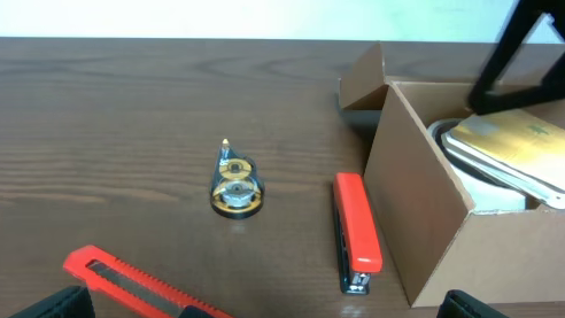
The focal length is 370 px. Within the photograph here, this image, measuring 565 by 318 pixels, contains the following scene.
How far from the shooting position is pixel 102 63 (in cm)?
49.3

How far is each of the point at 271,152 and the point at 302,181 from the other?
2.02 inches

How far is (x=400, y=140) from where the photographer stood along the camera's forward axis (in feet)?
0.898

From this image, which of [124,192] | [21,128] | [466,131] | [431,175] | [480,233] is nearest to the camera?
[480,233]

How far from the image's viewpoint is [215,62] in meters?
0.519

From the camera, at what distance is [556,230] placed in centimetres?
20.9

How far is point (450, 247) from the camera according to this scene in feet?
0.691

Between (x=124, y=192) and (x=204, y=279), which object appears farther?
(x=124, y=192)

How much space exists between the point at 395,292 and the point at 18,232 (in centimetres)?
28.7

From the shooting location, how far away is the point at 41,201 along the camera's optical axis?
0.983 feet

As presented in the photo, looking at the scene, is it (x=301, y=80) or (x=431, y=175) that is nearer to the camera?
(x=431, y=175)

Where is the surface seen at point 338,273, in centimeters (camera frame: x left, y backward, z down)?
(-4.0, -27.1, 8.4)

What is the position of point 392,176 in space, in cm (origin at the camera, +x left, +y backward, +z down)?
(-8.4, -29.1, 1.4)

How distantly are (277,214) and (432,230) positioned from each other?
125 mm

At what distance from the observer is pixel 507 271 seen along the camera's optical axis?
0.235 m

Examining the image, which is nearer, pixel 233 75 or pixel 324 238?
pixel 324 238

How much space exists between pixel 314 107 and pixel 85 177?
0.844 ft

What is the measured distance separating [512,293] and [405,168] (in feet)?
0.366

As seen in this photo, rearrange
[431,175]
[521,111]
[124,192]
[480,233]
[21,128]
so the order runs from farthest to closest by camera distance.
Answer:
1. [21,128]
2. [124,192]
3. [521,111]
4. [431,175]
5. [480,233]

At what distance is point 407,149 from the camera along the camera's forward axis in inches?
10.37

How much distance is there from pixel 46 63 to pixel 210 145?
0.947 feet

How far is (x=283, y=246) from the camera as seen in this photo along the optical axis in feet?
0.937

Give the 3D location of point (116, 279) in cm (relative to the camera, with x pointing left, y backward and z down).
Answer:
(11.2, -24.1, 8.1)
